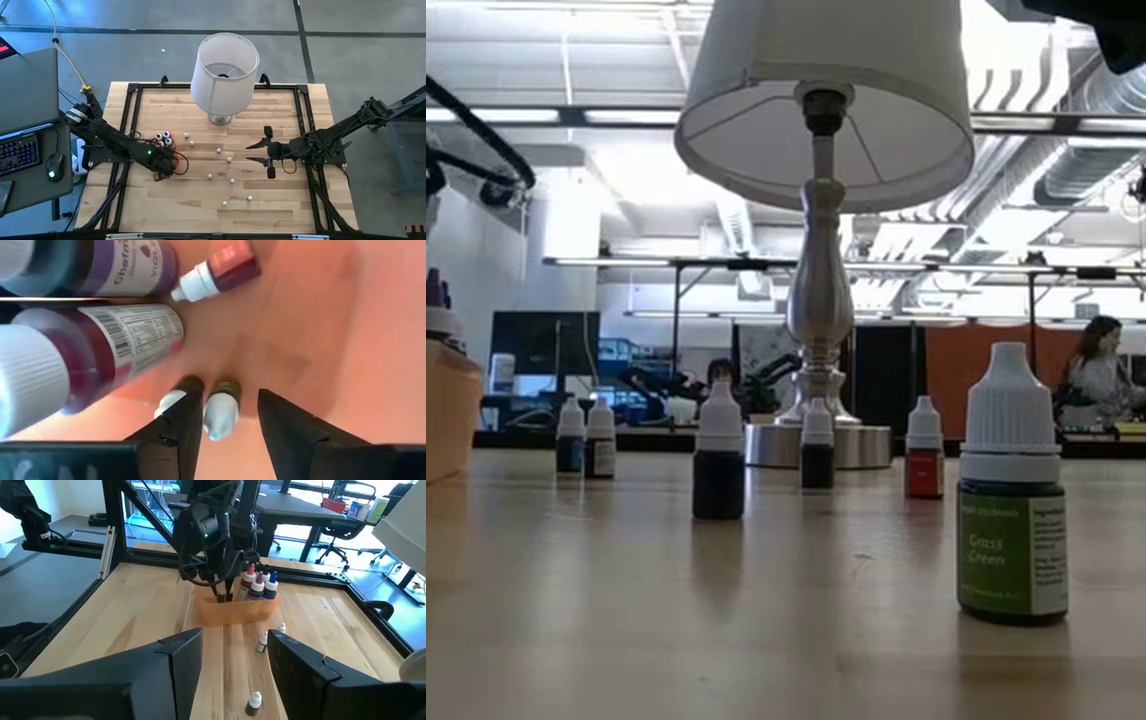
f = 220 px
1. what's the real distance the tiny bottle at (x=219, y=416) to pixel (x=328, y=285)
[metres] Number only.
0.093
2. what's the real distance pixel (x=405, y=354) to pixel (x=3, y=380)
[metres] Number only.
0.174
3. what's the real distance pixel (x=176, y=426) to pixel (x=387, y=280)
[metres] Number only.
0.129
4. what's the real distance pixel (x=328, y=328) to pixel (x=355, y=289)
[metres] Number only.
0.024
